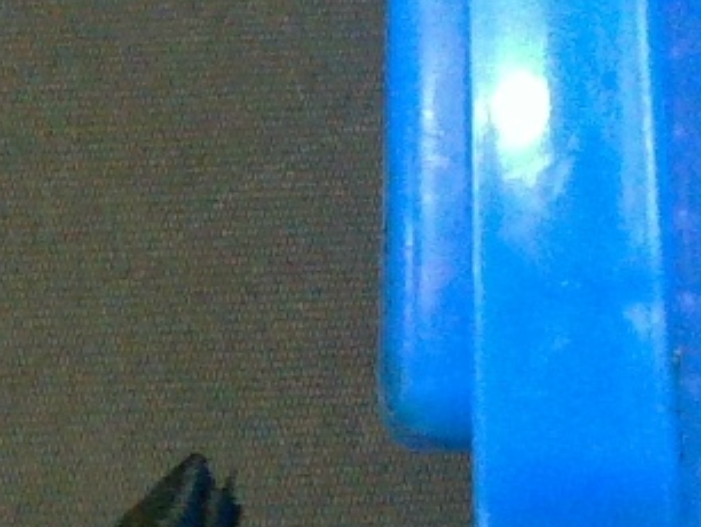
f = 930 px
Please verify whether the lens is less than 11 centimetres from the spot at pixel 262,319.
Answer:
no
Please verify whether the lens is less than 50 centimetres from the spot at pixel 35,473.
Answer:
yes
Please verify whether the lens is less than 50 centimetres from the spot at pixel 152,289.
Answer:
yes
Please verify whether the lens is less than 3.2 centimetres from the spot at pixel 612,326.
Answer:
no
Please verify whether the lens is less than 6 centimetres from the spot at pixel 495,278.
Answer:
no
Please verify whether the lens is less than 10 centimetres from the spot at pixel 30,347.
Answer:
no
